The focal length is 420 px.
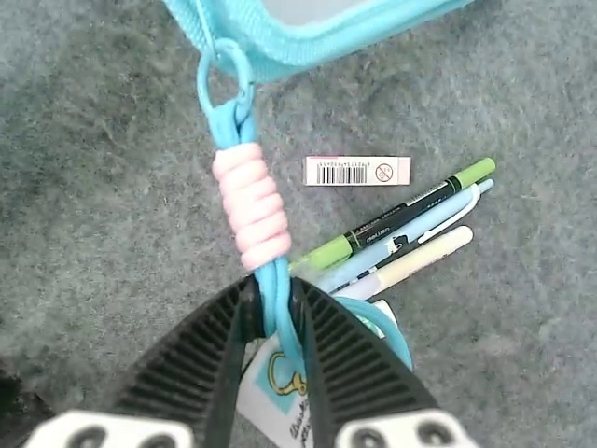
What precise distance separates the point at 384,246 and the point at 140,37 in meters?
0.175

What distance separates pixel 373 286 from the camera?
0.801 feet

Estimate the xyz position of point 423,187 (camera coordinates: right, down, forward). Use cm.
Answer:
(6.9, -2.2, 25.2)

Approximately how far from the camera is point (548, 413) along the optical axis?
0.275 metres

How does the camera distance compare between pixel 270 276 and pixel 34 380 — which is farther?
pixel 34 380

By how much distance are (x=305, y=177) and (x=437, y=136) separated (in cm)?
8.4

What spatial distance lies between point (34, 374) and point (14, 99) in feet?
0.484

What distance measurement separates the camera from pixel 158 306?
236 millimetres

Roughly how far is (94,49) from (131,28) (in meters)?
0.022

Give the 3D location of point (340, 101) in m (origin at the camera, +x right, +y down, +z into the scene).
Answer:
(0.019, -0.071, 0.241)

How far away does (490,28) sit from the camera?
252mm

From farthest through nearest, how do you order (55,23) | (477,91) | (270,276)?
(477,91) → (55,23) → (270,276)

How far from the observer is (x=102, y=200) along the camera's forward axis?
0.748 ft

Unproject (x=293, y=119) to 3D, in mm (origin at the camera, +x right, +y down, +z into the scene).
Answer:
(-8, -60, 238)

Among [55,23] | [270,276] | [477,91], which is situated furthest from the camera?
[477,91]

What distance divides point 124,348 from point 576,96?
0.310m

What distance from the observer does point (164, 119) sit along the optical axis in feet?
0.751

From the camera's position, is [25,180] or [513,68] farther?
[513,68]

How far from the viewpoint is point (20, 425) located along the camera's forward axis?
0.221 metres

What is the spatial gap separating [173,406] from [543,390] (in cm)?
27.1

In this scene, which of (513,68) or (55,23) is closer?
(55,23)

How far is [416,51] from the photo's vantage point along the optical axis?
245 millimetres

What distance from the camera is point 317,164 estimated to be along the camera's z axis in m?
0.233
